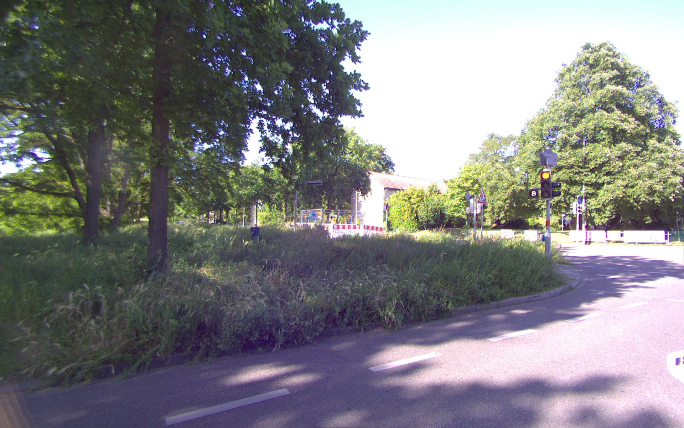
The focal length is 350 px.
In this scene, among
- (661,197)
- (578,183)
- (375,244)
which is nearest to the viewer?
(375,244)

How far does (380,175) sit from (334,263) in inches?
2156

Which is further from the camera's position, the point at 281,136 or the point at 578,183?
the point at 578,183

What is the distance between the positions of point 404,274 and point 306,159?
3.24 metres

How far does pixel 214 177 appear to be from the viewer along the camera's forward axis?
3094cm

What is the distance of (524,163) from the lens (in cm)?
3213

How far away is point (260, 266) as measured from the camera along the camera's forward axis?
6.88 m

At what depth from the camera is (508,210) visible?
3754cm

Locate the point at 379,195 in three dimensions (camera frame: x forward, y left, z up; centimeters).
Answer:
(5867, -585, 342)

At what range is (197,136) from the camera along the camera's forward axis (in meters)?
7.90

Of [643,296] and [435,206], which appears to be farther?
[435,206]

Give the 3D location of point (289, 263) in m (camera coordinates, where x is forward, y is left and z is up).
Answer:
(6.54, 1.04, -0.85)

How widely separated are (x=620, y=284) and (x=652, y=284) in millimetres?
714

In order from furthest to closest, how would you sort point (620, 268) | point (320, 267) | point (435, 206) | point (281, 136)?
point (435, 206) > point (620, 268) > point (281, 136) > point (320, 267)

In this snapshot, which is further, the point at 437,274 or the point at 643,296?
the point at 643,296

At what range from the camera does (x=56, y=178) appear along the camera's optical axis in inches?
762

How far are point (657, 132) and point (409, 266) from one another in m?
33.0

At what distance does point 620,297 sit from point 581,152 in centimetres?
2522

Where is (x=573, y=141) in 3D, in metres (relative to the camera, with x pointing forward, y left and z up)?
(29.35, -19.14, 6.01)

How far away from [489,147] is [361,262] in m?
53.1

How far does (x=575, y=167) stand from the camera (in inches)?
1122

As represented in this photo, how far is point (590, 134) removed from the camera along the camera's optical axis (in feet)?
98.6

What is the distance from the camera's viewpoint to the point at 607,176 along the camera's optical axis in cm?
2728
